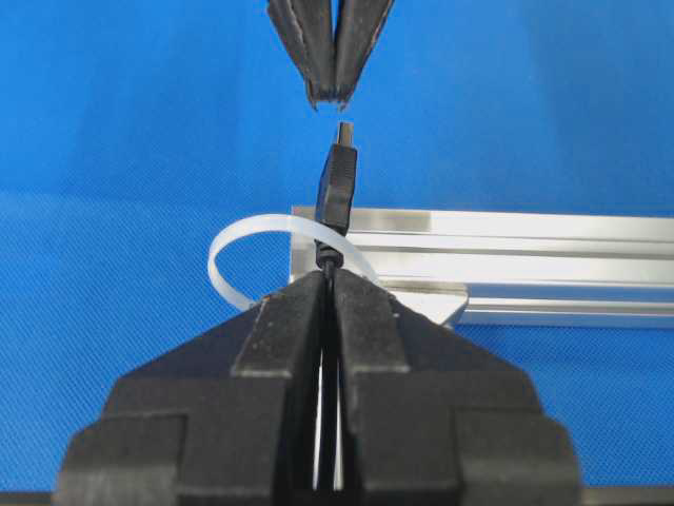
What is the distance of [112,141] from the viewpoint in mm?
274

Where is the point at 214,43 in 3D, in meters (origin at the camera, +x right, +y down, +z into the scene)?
(-0.054, -0.100, 0.312)

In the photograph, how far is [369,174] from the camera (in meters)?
0.272

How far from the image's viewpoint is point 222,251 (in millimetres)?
247

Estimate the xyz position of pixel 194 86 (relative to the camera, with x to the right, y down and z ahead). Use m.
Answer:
(-0.060, -0.076, 0.295)

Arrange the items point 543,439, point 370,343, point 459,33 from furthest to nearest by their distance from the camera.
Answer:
point 459,33 → point 370,343 → point 543,439

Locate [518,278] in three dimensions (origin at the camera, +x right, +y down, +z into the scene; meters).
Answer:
(0.058, 0.005, 0.214)

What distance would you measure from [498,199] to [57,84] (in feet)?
0.625

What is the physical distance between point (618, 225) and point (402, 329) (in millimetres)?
149

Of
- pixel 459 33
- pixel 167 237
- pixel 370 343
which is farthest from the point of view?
pixel 459 33

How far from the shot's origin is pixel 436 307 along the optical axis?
0.211 meters

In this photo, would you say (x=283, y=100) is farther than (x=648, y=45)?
No

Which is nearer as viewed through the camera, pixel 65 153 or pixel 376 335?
pixel 376 335

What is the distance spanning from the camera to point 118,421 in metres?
0.075

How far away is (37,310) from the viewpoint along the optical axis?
0.229 meters

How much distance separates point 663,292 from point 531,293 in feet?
0.137

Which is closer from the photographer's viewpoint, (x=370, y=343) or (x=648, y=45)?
(x=370, y=343)

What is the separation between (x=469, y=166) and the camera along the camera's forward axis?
27.7 centimetres

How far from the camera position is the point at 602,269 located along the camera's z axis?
0.217 metres

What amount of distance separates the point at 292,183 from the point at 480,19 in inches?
5.56

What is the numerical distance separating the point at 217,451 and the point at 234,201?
0.197 metres

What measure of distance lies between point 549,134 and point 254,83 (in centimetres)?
12.8

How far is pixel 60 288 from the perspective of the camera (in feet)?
0.771
